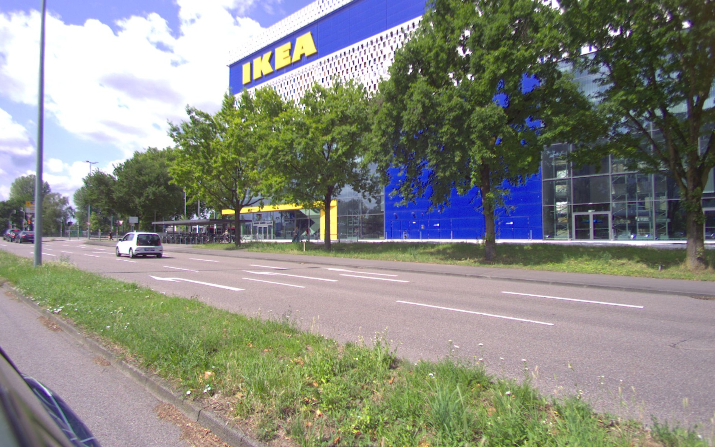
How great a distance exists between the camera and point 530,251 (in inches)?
841

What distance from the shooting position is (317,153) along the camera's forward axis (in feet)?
75.9

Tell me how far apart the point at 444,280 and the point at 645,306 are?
6025 mm

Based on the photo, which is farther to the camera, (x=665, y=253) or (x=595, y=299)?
(x=665, y=253)

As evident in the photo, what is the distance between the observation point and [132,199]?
153 ft

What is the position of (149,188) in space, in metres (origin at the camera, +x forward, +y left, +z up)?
(47.68, 25.92, 4.23)

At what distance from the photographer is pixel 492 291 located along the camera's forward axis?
10.5 meters

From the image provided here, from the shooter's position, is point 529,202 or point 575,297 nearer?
point 575,297

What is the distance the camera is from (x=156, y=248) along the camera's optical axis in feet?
67.9

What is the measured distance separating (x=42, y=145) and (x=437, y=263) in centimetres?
1637

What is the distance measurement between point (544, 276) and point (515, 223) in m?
21.7

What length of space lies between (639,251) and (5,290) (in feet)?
81.3

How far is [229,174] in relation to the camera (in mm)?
31842

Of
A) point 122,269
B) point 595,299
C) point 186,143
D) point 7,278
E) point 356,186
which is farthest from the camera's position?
point 186,143

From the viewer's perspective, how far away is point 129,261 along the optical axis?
19.1m

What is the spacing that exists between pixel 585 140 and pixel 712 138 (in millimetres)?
4747

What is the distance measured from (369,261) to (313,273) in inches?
269

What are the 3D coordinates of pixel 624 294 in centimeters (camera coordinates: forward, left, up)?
(1026, -752, -194)

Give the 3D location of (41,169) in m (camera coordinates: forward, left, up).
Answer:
(11.85, 9.88, 1.63)

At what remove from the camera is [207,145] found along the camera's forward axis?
33.0m

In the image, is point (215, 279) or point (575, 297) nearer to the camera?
point (575, 297)

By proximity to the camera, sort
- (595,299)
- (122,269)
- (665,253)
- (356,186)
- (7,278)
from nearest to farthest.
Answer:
(595,299) < (7,278) < (122,269) < (665,253) < (356,186)

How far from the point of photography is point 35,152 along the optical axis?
11713mm
